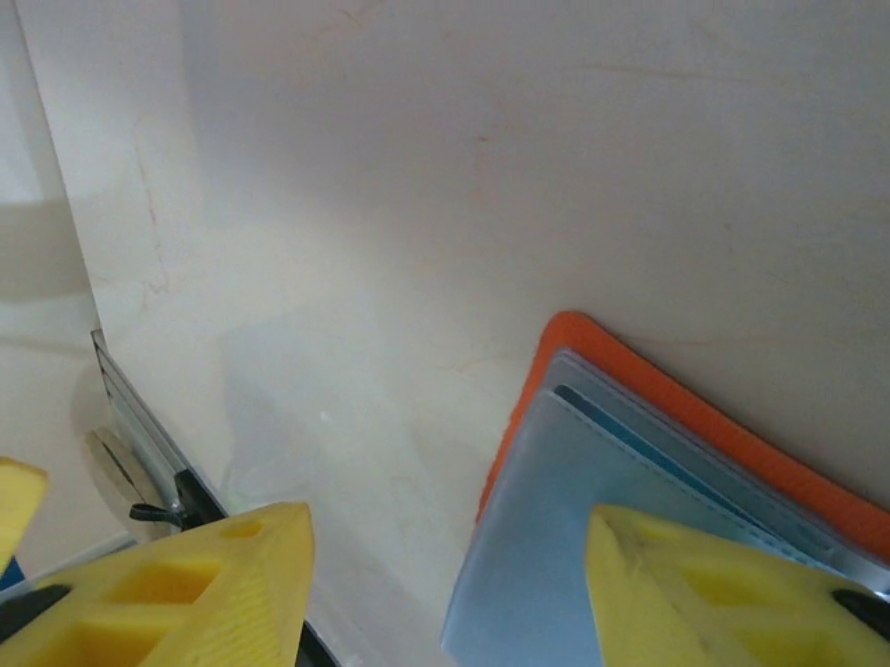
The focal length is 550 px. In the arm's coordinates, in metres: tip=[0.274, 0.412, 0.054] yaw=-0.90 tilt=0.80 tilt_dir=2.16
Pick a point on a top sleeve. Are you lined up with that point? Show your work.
Top sleeve: pixel (556, 556)
Going straight down, the gripper lands at: (550, 457)
Offset right in the picture ≈ 0.005 m
Offset up in the picture ≈ -0.022 m
Picture right, in the arm's axes = (cos(yaw), sin(yaw)) = (cos(-0.90), sin(-0.90)) = (0.622, -0.783)
Picture up, in the arm's axes = (-sin(yaw), cos(yaw)) = (0.783, 0.622)
Move = offset right × picture right + offset up × picture up = 0.005 × (0.622, -0.783) + (-0.022) × (0.783, 0.622) = (-0.014, -0.018) m
Target = tip + move = (0.274, 0.412) + (-0.014, -0.018) = (0.260, 0.394) m
Length of the move = √((-0.014)² + (-0.018)²) = 0.023 m
Lined up (within 0.02 m)? 0.023 ≥ 0.02, so no
